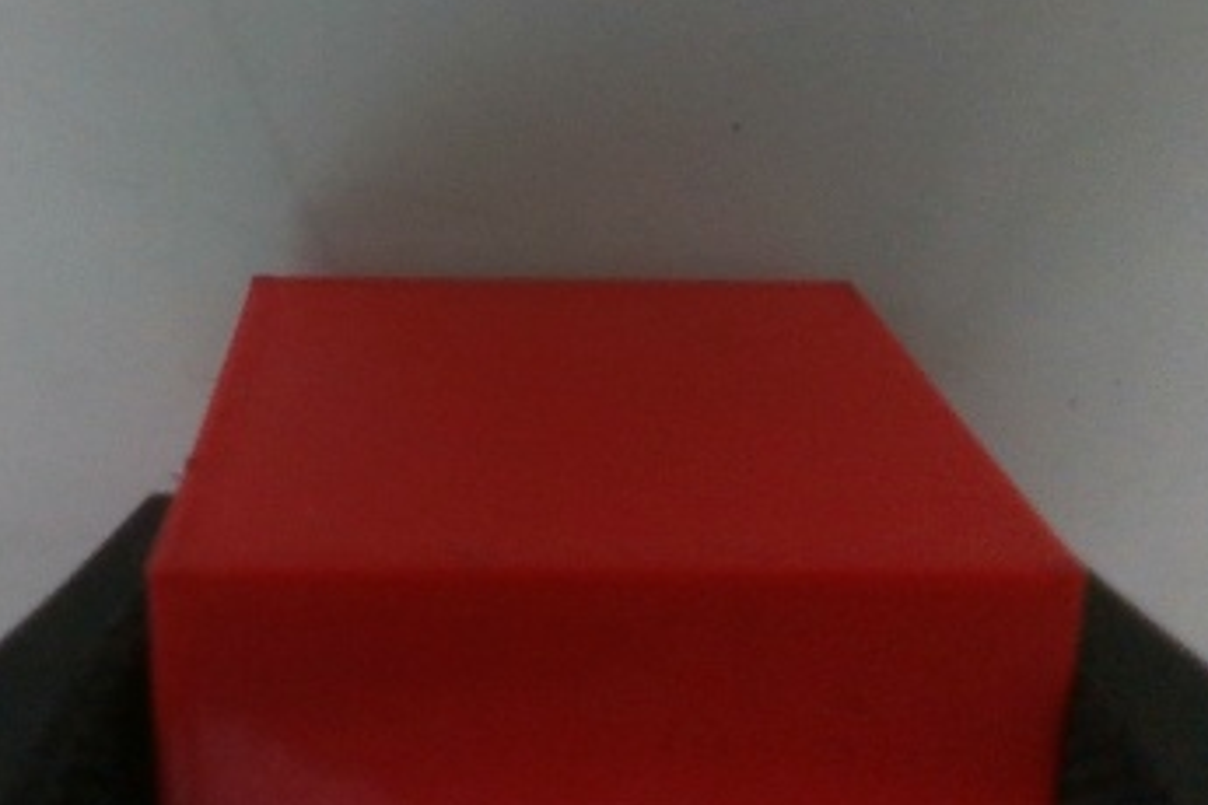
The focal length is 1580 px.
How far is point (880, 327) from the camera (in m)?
0.125
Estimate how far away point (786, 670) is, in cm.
8.6
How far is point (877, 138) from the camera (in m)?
0.134
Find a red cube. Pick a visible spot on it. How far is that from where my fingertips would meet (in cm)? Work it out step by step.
Where the fingertips would meet: at (551, 651), depth ≈ 11.9 cm
Red cube: at (611, 579), depth ≈ 8.5 cm
Forward = object depth - fingertip depth = 8.5 - 11.9 = -3.4 cm
Right of the fingertips ≈ 0.1 cm
Down from the fingertips ≈ -1.3 cm
Straight-line distance = sqrt(forward^2 + right^2 + down^2) = sqrt((-3.4)^2 + 0.1^2 + (-1.3)^2) = 3.6 cm
